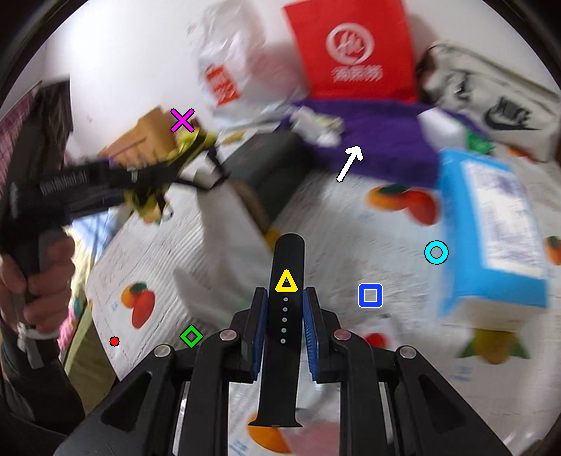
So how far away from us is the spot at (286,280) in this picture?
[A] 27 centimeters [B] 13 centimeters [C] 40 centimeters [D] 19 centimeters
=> [B]
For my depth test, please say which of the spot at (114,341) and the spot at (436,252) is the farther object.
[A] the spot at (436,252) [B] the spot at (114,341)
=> [B]
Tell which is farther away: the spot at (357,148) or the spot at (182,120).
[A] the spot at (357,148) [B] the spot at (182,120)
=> [B]
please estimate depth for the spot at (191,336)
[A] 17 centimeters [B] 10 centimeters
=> [A]
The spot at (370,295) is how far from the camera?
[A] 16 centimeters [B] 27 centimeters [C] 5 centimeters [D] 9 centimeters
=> [A]
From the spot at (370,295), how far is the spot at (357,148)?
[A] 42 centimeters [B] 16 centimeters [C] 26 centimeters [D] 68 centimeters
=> [B]
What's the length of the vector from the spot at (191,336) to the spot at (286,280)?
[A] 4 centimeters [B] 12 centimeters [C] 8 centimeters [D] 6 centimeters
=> [B]
